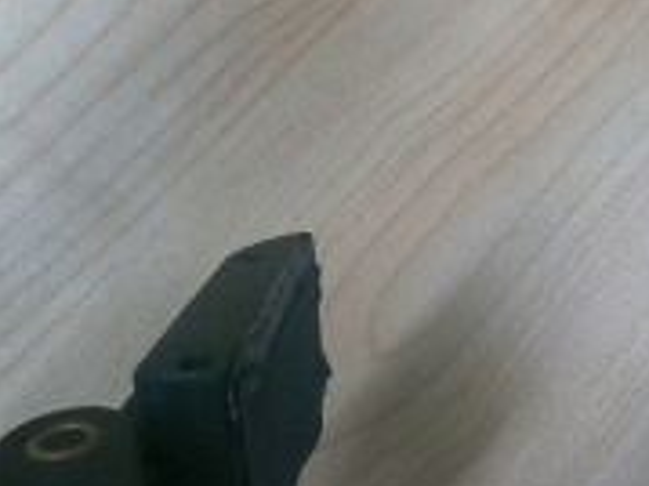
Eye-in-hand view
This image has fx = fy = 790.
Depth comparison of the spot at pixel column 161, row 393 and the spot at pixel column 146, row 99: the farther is the spot at pixel column 146, row 99.
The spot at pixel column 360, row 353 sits 14.6 cm from the camera.
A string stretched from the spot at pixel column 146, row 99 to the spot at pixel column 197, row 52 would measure 1.3 cm.
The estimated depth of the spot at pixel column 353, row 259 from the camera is 14.8 cm.
